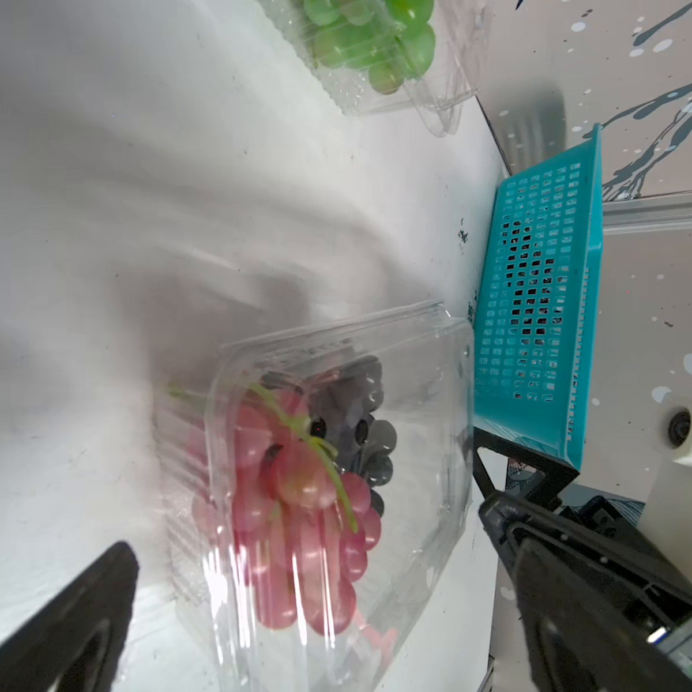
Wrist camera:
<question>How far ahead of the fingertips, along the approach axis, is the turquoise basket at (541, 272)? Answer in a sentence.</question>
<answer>Measured along the approach axis, the fingertips are short of the turquoise basket at (541, 272) by 334 millimeters.</answer>
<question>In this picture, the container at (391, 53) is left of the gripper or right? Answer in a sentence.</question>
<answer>With respect to the fingers, the container at (391, 53) is located on the right.</answer>
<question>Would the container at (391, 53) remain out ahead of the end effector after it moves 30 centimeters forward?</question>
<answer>no</answer>
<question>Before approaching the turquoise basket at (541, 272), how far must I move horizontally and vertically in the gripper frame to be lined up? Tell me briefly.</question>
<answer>Shift 232 millimeters right and 39 millimeters down.</answer>
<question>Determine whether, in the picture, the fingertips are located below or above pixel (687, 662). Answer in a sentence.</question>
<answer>In the picture, the fingertips are above pixel (687, 662).</answer>
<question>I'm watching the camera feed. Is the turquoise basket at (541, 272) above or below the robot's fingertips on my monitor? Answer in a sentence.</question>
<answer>The turquoise basket at (541, 272) appears above the robot's fingertips in the picture.</answer>
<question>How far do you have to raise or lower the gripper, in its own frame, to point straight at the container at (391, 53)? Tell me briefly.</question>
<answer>It's 116 millimeters up in the gripper's frame.</answer>
